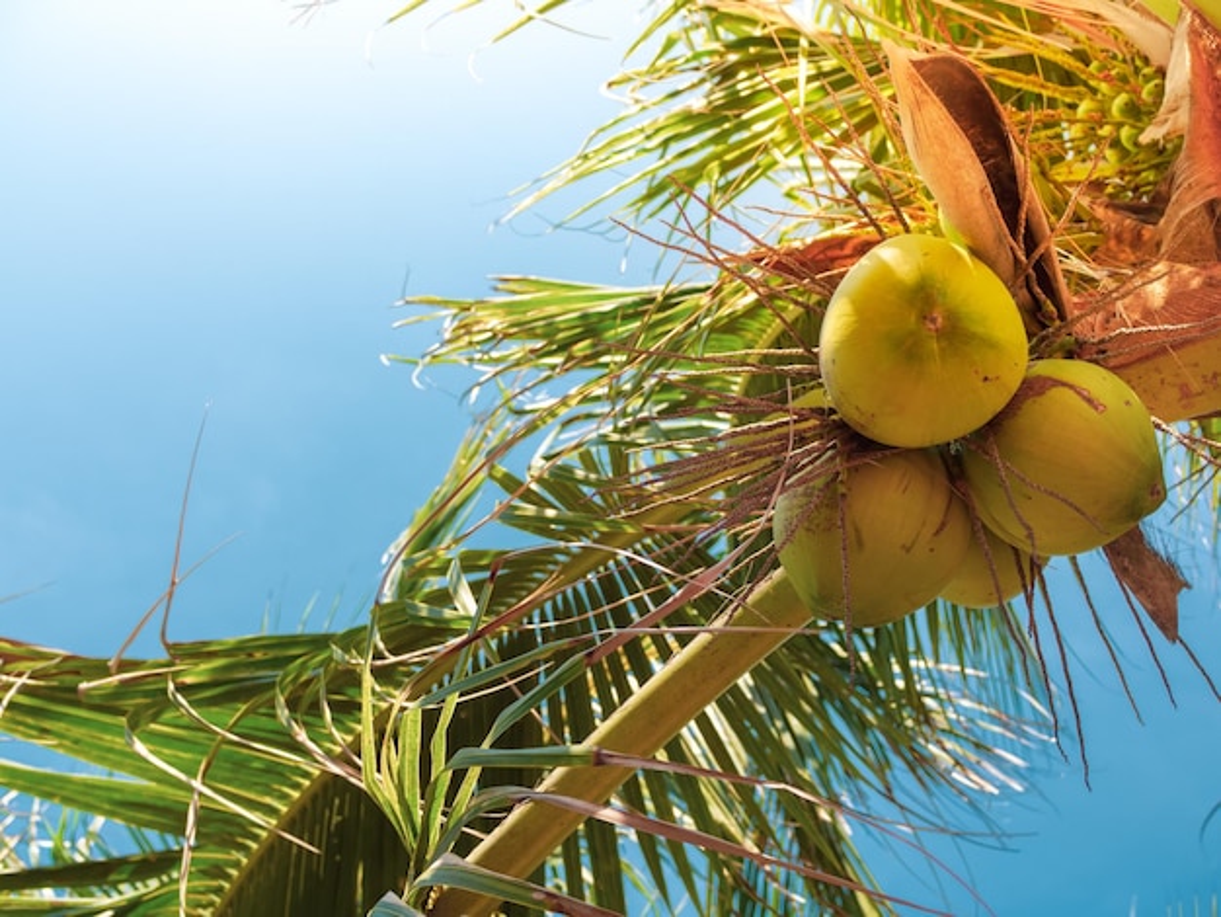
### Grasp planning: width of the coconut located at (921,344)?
roughly 0.20 meters

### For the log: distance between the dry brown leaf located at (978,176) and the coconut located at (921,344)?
Estimated: 0.24 meters.

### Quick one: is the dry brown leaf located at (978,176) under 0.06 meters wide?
no

